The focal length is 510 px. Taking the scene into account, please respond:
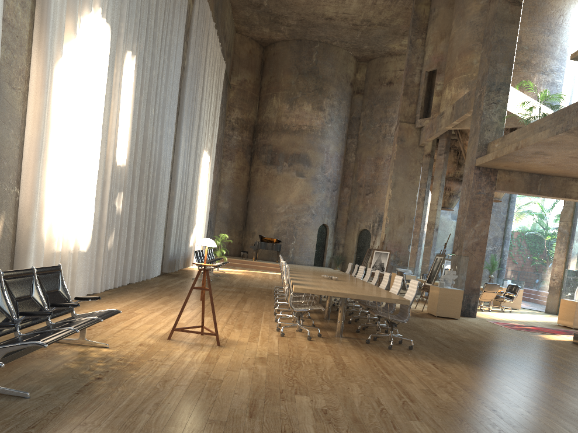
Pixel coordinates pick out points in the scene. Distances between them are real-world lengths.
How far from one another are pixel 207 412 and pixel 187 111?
13.1 meters

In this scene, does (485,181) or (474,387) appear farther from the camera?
(485,181)

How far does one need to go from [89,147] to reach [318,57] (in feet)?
67.6

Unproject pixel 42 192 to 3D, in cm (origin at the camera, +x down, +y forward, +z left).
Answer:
(-29, 662, 313)

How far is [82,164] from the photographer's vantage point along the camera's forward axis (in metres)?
7.84

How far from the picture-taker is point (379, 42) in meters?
26.3

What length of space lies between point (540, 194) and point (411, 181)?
23.7ft

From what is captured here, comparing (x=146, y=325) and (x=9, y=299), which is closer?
(x=9, y=299)

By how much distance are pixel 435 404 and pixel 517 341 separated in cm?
581

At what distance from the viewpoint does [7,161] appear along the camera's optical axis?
6037 millimetres

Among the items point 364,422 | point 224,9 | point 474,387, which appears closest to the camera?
point 364,422

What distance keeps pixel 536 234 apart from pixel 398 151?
18996mm

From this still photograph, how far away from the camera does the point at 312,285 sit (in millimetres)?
7559

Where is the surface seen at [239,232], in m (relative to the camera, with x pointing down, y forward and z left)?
(0.88, 27.83, 2.68)

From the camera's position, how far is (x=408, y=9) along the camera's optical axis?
74.3 ft

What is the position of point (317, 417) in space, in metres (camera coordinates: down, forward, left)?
(1.57, 3.87, -0.22)

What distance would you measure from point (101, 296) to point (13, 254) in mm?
3046

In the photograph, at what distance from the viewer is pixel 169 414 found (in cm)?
357

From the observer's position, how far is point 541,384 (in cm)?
602

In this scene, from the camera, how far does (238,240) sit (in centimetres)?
2784

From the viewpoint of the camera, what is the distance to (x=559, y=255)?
17.7m

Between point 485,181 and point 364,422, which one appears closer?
point 364,422

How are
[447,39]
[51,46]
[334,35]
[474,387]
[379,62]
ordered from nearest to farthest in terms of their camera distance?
1. [474,387]
2. [51,46]
3. [447,39]
4. [334,35]
5. [379,62]
